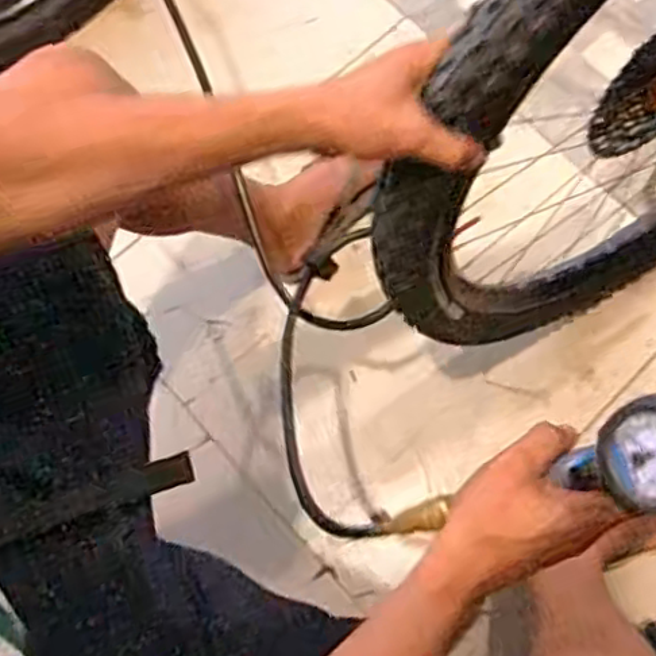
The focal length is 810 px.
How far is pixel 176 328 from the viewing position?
1112mm

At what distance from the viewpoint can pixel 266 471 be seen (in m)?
1.073

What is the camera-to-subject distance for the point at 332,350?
42.16 inches

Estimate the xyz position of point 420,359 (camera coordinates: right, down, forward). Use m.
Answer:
(0.126, 0.039, 1.063)

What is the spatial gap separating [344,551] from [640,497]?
0.638m

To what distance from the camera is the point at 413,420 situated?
3.477 ft

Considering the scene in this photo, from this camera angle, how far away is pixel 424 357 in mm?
1063

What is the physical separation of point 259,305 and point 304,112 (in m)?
0.649

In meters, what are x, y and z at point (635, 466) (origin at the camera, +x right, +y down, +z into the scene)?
(0.170, 0.076, 0.434)

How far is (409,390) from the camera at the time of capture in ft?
3.490

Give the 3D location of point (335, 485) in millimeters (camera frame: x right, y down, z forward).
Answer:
(17, 192, 1053)

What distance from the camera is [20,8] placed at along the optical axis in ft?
4.134

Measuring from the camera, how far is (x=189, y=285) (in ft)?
3.719

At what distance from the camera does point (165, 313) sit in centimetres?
111.2
